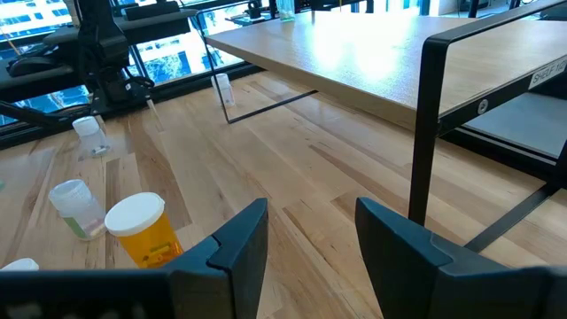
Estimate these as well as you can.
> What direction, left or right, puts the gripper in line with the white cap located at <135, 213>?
left
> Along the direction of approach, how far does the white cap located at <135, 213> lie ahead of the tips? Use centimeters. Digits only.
10.4
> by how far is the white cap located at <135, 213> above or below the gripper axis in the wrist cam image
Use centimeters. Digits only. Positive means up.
-6.6
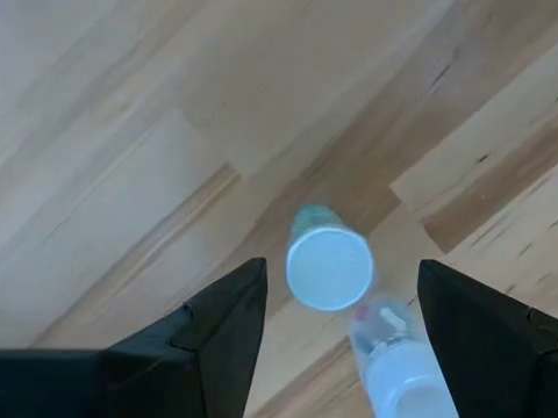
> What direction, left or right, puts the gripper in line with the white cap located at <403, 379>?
right
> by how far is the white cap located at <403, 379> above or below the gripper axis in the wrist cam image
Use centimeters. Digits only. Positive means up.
-3.9
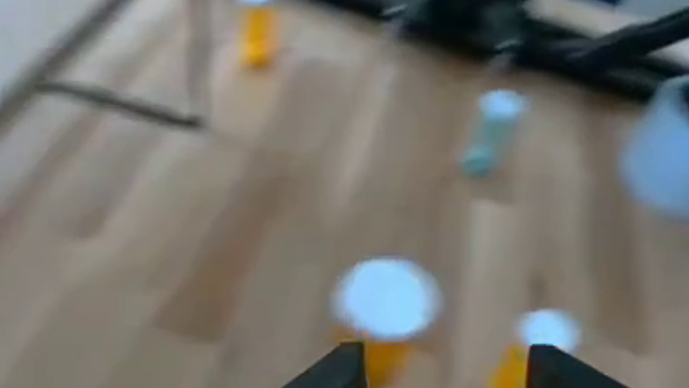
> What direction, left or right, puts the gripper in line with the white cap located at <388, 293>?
left
